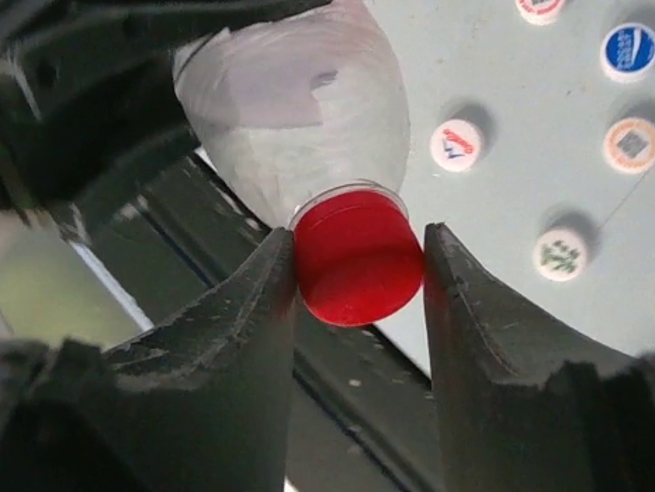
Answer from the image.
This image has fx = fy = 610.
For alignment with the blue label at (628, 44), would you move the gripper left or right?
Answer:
right
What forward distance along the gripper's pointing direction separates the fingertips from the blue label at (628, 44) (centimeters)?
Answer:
17.1 cm
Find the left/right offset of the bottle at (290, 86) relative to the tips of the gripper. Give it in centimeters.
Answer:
left: 2.2 cm
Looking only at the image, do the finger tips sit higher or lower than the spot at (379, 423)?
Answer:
higher
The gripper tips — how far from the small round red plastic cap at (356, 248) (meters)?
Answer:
0.014 m
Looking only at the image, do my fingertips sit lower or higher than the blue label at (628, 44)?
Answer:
lower
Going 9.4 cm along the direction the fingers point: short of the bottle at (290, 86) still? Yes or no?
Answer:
no
